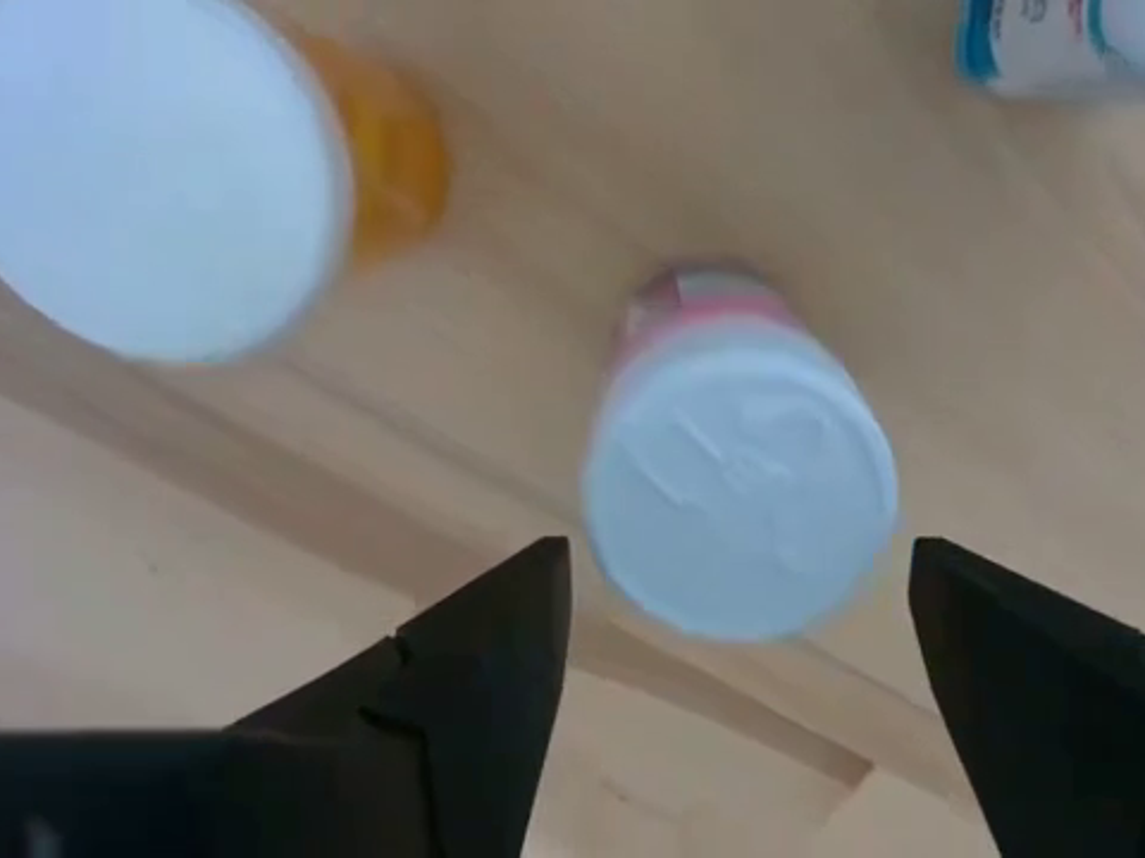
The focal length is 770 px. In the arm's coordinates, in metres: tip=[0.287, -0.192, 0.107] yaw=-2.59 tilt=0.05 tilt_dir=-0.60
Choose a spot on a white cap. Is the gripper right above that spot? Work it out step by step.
White cap: pixel (738, 515)
Spot straight below the gripper: (749, 565)
Gap right in the picture: about -0.002 m
Gap up in the picture: about 0.013 m
Picture right, in the arm's axes = (cos(yaw), sin(yaw)) = (cos(-2.59), sin(-2.59)) = (-0.852, -0.524)
Picture up, in the arm's axes = (-sin(yaw), cos(yaw)) = (0.524, -0.852)
Move = gap right * picture right + gap up * picture up = -0.002 * (-0.852, -0.524) + 0.013 * (0.524, -0.852) = (0.009, -0.010) m
Goal = tip + move = (0.287, -0.192) + (0.009, -0.010) = (0.296, -0.202) m
Length of the move = sqrt(0.009^2 + (-0.010)^2) = 0.013 m
Lined up (within 0.02 m)? 0.013 < 0.02, so yes
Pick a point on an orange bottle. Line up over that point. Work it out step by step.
Orange bottle: pixel (182, 165)
Spot straight below the gripper: (749, 565)
Gap right in the picture: about -0.067 m
Gap up in the picture: about 0.053 m
Picture right, in the arm's axes = (cos(yaw), sin(yaw)) = (cos(-2.59), sin(-2.59)) = (-0.852, -0.524)
Picture up, in the arm's axes = (-sin(yaw), cos(yaw)) = (0.524, -0.852)
Move = gap right * picture right + gap up * picture up = -0.067 * (-0.852, -0.524) + 0.053 * (0.524, -0.852) = (0.085, -0.010) m
Goal = tip + move = (0.287, -0.192) + (0.085, -0.010) = (0.372, -0.202) m
Length of the move = sqrt(0.085^2 + (-0.010)^2) = 0.086 m
Lined up already (within 0.02 m)? 0.086 >= 0.02, so no
